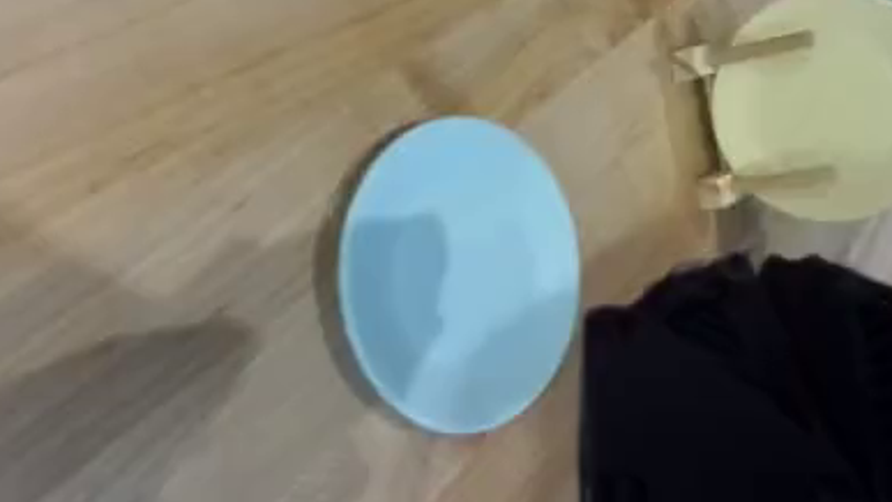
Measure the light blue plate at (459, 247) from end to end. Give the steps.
Physical size ≈ 11.1 cm
Endpoints: (458, 118), (458, 431)
Apparent size = 431 - 118 = 313 px
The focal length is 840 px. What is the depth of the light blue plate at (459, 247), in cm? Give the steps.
Depth = focal length · physical size / apparent size = 840 · 11.1 / 313 = 29.8 cm
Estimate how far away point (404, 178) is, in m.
0.286
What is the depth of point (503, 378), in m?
0.312
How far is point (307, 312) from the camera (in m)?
0.262
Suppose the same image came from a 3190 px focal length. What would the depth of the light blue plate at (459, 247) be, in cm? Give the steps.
Depth = focal length · physical size / apparent size = 3190 · 11.1 / 313 = 113.1 cm
